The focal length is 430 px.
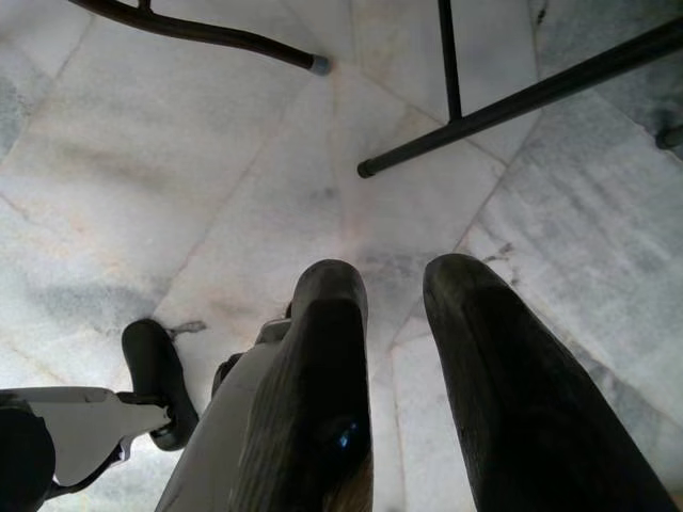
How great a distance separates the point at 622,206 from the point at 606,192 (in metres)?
0.033

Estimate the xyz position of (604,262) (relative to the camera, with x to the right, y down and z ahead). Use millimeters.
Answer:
(401, 18, 653)

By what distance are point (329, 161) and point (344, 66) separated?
14.4cm

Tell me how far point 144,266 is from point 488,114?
1.703 ft

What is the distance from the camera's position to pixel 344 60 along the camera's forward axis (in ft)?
2.097

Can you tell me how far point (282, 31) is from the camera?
0.640m

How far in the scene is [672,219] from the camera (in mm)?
650

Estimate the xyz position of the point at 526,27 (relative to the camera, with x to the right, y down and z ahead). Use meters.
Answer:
(0.279, -0.339, 0.645)

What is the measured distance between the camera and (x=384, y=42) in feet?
2.092

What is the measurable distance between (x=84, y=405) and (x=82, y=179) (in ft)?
1.276

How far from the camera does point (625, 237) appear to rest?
0.651 m

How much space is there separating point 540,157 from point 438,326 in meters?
0.634

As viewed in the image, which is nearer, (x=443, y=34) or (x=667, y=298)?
(x=443, y=34)

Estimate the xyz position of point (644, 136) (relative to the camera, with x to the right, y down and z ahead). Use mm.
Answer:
(455, -174, 643)

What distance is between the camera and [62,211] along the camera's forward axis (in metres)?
0.648

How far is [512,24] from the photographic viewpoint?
25.39 inches

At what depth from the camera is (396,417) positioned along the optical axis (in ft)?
2.134

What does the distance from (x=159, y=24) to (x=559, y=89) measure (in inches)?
17.13

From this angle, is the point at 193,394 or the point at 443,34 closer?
the point at 443,34

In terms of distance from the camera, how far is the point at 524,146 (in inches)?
25.28

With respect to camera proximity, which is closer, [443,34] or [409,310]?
[443,34]
